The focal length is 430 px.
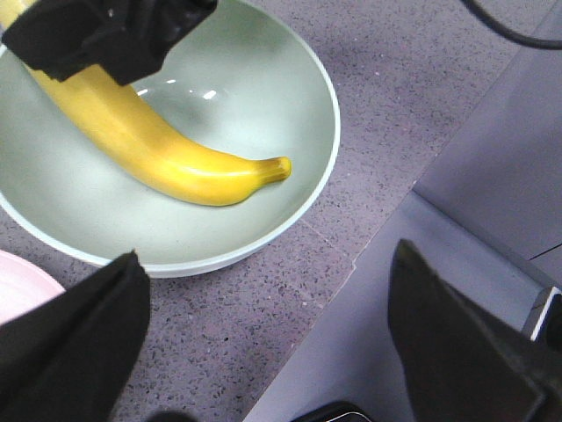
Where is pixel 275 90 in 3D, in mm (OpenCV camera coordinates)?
(-5, -71, 303)

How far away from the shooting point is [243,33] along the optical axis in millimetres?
297

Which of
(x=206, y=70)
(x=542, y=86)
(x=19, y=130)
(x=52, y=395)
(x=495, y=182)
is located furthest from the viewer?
(x=495, y=182)

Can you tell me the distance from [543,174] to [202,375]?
32.00 inches

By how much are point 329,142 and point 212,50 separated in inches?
4.99

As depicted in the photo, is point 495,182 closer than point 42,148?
No

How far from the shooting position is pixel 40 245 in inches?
11.10

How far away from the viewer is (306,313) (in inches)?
11.58

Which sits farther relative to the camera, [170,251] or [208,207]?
[208,207]

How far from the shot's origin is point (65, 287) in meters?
0.273

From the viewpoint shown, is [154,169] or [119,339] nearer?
[119,339]

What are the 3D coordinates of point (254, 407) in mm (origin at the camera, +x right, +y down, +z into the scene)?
(-17, 132, 265)

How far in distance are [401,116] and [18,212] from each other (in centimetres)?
31.3

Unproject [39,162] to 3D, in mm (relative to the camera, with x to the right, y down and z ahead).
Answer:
(-145, -18, 260)

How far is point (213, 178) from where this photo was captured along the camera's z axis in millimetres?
279

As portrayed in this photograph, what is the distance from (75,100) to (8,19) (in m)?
0.050

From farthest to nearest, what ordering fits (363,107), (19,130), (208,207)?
1. (363,107)
2. (208,207)
3. (19,130)

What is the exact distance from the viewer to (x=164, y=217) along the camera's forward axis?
29.6 cm

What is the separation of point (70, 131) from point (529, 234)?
990mm

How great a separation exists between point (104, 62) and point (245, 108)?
0.553ft

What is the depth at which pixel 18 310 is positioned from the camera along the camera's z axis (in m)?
0.255

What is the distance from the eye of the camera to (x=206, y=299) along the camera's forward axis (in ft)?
0.938

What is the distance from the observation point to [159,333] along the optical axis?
0.271 m
